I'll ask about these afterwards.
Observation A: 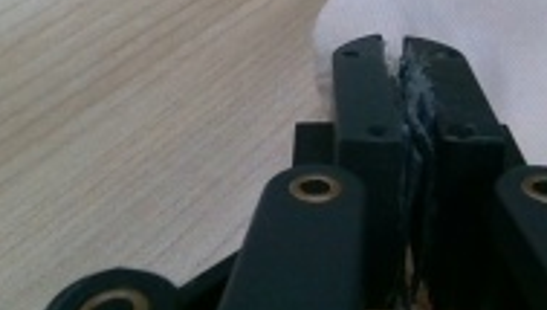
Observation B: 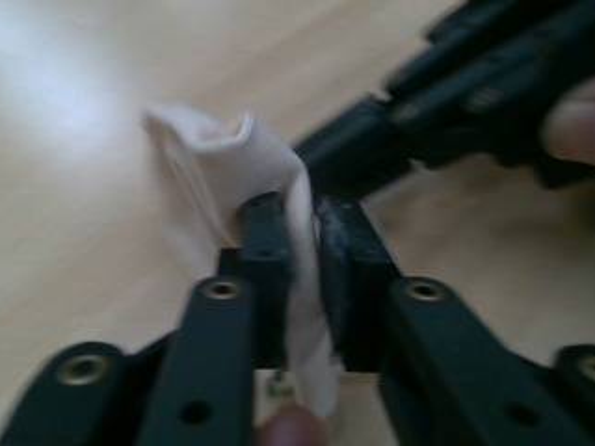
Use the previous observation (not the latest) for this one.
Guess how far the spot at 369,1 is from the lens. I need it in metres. 0.126 metres.
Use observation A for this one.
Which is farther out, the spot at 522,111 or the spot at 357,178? The spot at 522,111 is deeper.
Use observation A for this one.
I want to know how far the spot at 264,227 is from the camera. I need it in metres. Approximately 0.068 metres.
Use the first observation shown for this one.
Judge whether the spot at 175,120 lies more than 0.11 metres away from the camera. yes
